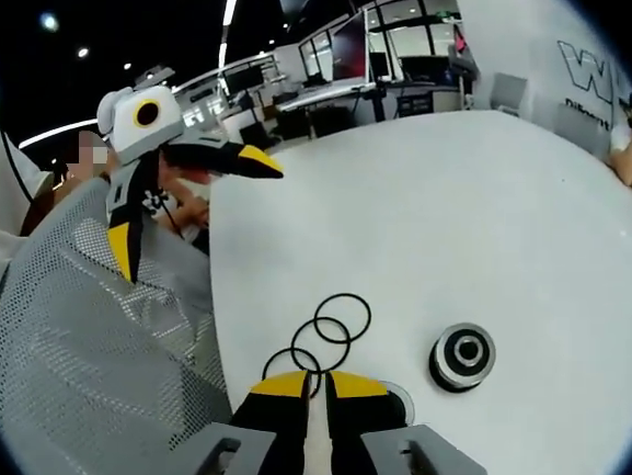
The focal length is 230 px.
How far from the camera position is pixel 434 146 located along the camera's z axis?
1.288 feet

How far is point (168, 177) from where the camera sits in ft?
0.731

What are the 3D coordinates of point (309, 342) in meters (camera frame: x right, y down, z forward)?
(-0.005, 0.077, 0.157)

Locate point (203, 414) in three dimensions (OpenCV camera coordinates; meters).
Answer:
(-0.088, 0.133, 0.123)

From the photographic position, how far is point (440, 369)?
104mm

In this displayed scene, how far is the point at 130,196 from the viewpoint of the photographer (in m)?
0.152

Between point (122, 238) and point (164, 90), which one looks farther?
point (164, 90)

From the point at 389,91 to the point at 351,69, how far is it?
4.669ft

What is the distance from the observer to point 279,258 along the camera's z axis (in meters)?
0.236

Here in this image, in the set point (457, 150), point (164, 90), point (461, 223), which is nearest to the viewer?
point (164, 90)

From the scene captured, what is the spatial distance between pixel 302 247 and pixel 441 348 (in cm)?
16.6

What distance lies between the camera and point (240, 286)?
218mm

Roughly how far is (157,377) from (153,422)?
0.039m

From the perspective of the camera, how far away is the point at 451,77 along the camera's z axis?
1.702 metres

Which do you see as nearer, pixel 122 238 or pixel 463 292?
pixel 122 238

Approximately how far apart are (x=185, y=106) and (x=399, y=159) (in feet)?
17.597

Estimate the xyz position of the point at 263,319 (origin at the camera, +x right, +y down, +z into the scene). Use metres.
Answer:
(-0.044, 0.068, 0.182)

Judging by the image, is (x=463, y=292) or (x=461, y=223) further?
(x=461, y=223)

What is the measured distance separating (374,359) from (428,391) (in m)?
0.044

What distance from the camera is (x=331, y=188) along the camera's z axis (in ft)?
1.075

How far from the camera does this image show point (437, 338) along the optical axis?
13.5 centimetres

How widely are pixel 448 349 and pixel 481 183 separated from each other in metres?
0.267

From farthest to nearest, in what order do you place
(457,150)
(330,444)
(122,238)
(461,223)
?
(457,150), (461,223), (122,238), (330,444)
